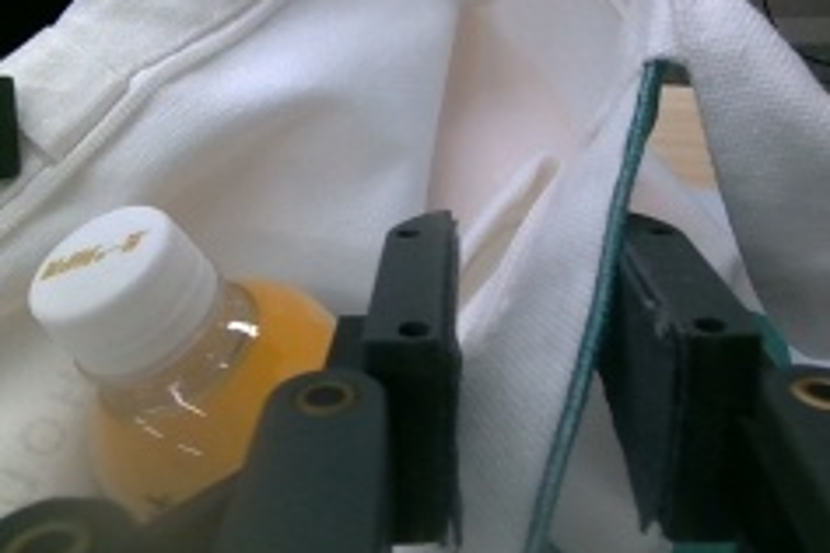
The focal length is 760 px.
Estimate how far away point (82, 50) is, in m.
0.18
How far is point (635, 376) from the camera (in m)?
0.09
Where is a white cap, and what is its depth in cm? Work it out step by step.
Position in the image: (124, 288)
Edges: (68, 350), (184, 233)
Apparent size = √((184 − 68)² + (350 − 233)²) = 165 px
Real size ≈ 2.9 cm
Depth = focal length × real size ÷ apparent size = 760 × 2.9 ÷ 165 = 13.4 cm
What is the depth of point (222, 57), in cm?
19.7
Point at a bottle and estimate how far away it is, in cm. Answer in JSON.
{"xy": [187, 341], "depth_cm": 14.6}
